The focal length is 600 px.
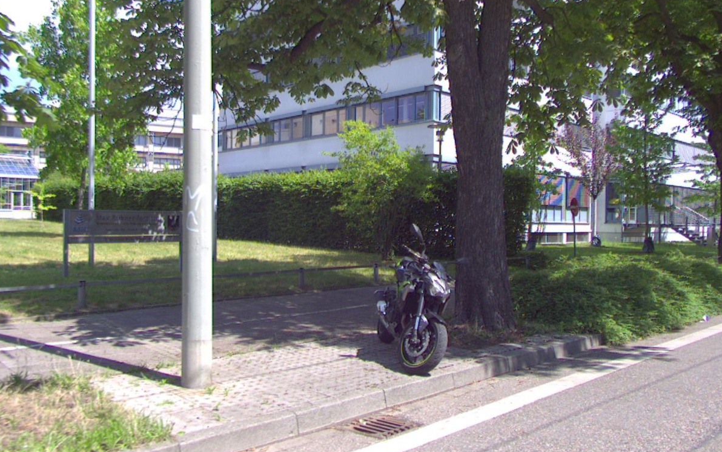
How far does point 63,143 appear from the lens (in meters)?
23.8

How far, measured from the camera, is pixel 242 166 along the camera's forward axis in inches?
1472

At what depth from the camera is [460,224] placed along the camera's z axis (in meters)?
8.23

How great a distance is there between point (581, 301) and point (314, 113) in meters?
25.1

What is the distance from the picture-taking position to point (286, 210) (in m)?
24.8

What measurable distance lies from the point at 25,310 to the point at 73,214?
3.94 metres

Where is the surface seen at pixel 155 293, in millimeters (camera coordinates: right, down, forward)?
(-3556, 1117, 10098)

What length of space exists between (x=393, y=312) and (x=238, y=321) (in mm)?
2930

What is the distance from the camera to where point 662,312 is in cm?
980

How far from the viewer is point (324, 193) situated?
22.9 metres

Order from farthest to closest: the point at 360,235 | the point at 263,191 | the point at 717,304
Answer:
the point at 263,191
the point at 360,235
the point at 717,304

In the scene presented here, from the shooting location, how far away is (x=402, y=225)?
20501 mm

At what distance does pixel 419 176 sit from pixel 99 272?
9.91 m

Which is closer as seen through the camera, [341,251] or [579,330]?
[579,330]

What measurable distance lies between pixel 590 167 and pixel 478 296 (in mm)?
25317

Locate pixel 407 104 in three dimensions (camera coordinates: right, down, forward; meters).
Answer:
(2.15, -5.47, 28.59)

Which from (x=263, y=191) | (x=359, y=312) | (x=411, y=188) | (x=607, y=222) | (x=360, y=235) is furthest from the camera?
(x=607, y=222)

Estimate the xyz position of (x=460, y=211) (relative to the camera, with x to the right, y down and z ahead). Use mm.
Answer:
(1310, -184, 8216)

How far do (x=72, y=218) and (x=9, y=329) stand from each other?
180 inches

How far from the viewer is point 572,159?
36.3m

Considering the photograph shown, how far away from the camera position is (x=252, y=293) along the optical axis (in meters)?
10.7

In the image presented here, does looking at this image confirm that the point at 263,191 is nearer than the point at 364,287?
No

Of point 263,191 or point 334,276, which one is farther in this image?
point 263,191
